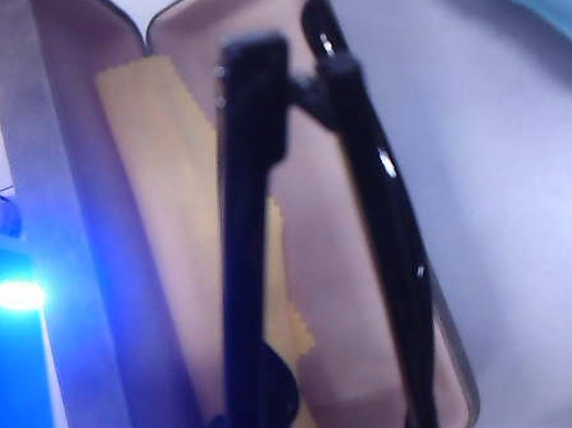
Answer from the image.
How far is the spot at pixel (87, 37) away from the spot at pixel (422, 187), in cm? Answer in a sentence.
The Euclidean distance from the spot at pixel (87, 37) to the spot at pixel (422, 187) measures 11.4 cm.
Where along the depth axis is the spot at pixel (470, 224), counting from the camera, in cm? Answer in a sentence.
Seen from the camera, the spot at pixel (470, 224) lies at a depth of 18.3 cm.
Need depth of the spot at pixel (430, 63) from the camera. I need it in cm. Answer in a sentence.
The range from the camera to the spot at pixel (430, 63) is 19.4 cm.
